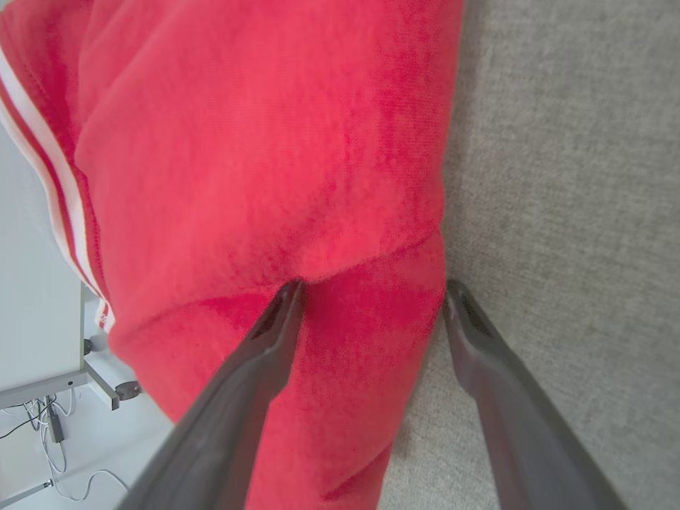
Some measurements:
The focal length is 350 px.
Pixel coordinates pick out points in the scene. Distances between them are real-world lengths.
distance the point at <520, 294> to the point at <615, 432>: 4 centimeters
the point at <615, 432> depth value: 7 centimeters
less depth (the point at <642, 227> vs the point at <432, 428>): the point at <642, 227>
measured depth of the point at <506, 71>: 7 centimeters
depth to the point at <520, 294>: 8 centimeters
